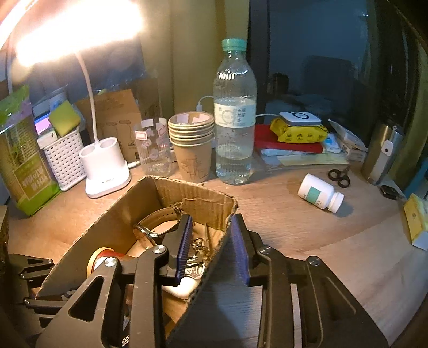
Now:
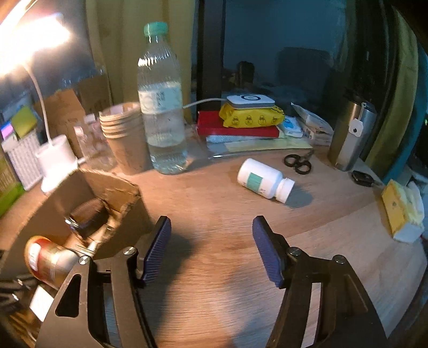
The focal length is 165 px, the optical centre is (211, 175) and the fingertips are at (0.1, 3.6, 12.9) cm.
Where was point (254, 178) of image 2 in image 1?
[313, 191]
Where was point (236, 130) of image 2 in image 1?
[287, 145]
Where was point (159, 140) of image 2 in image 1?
[230, 153]
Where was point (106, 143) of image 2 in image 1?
[167, 150]
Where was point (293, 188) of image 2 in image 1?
[342, 201]
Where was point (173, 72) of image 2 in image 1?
[251, 89]
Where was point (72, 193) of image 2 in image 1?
[140, 200]
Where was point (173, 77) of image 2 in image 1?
[251, 94]
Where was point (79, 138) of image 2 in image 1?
[140, 143]
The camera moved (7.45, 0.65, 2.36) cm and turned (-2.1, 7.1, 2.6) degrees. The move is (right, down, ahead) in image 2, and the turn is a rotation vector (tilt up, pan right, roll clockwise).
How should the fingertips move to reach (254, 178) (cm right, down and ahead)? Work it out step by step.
Match in image 1: (313, 191)
Lens distortion: too large to triangulate
Depth ≈ 21.8 cm
Right of the camera = (x − centre x) × depth / focal length = (254 − 211) × 21.8 / 165 = 5.7 cm
Down from the camera = (y − centre y) × depth / focal length = (178 − 175) × 21.8 / 165 = 0.4 cm
Offset = (right, down, depth) − fingertips = (5.7, 0.4, 21.8) − (0.1, 3.6, 12.9) = (5.6, -3.2, 8.9) cm
Is that point where the fingertips would close? no
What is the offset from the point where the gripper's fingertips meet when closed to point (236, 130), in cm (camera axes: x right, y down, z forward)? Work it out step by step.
Match in image 1: (287, 145)
Lens distortion: too large to triangulate
Depth ≈ 33.2 cm
Right of the camera ≈ 5.1 cm
Down from the camera ≈ -9.3 cm
Offset = (right, down, depth) − fingertips = (5.1, -9.3, 33.2) − (0.1, 3.6, 12.9) = (5.0, -12.9, 20.3) cm
Is that point where the fingertips would close? no
